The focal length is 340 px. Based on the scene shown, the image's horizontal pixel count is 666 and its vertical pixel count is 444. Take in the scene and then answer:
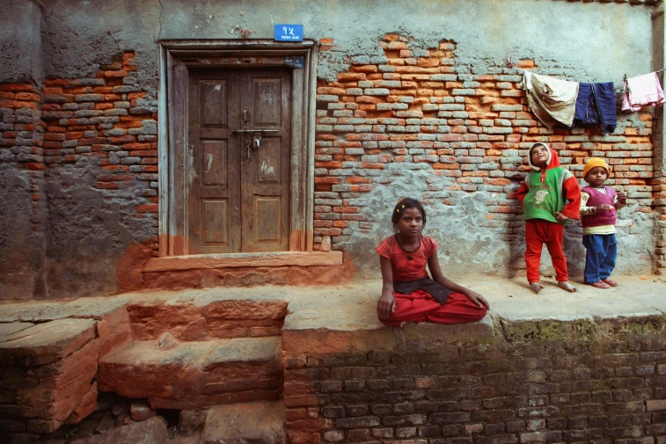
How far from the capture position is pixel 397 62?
3620 mm

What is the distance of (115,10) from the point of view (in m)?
3.51

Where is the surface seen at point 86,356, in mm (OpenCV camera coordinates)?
(-1972, 1076, 2730)

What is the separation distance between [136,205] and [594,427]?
4.50 m

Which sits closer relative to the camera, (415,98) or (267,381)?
(267,381)

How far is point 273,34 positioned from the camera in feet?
11.7

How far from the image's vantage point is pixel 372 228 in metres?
3.65

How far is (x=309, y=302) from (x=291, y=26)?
283 centimetres

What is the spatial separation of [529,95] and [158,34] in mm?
4006

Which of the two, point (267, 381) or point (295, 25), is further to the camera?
point (295, 25)

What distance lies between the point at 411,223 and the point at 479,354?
111 centimetres

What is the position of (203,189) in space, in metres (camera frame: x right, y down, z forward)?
(-1.46, -0.37, 3.83)

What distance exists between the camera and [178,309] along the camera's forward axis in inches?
126

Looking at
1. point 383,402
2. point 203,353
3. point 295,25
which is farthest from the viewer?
point 295,25

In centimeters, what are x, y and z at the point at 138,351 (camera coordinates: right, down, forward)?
(-173, 115, 302)

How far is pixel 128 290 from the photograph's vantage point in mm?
3549

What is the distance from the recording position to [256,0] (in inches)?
140

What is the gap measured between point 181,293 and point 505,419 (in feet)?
10.1

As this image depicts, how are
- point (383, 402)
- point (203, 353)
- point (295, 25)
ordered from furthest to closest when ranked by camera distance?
1. point (295, 25)
2. point (203, 353)
3. point (383, 402)

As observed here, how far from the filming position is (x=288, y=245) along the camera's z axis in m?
3.86

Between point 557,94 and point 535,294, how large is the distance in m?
2.18

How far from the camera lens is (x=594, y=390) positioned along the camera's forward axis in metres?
2.54
